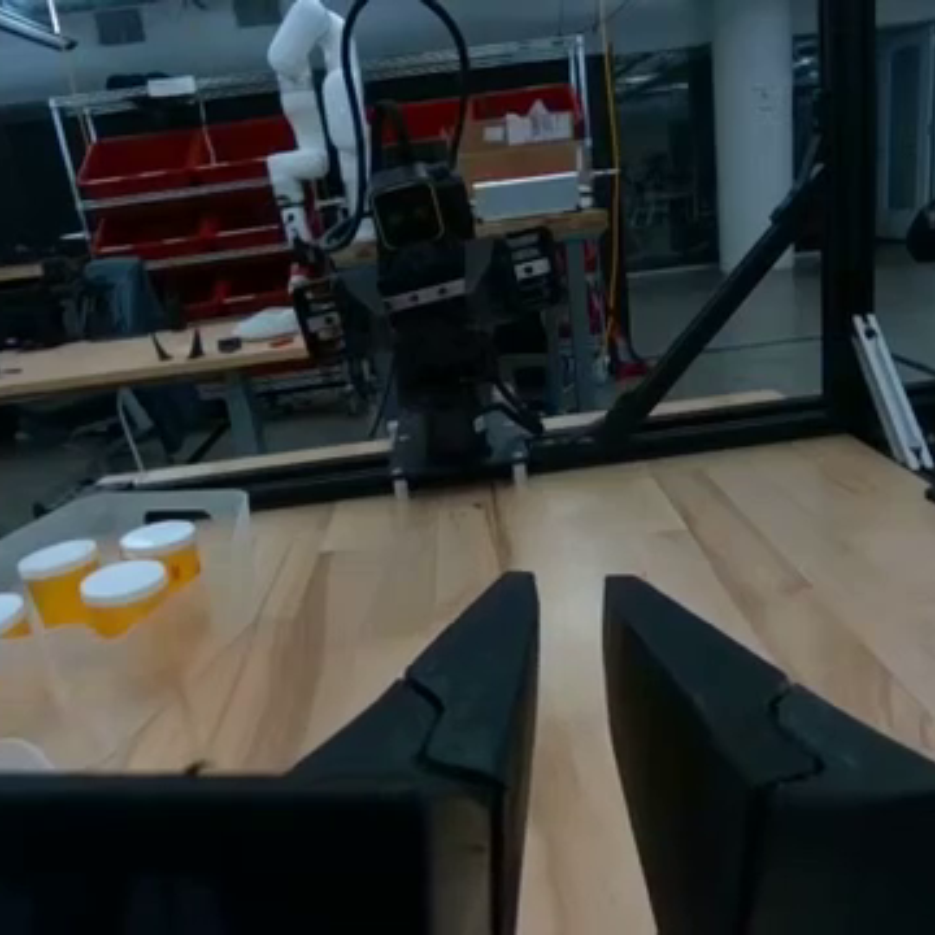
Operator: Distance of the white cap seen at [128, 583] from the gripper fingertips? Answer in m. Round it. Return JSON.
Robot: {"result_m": 0.42}
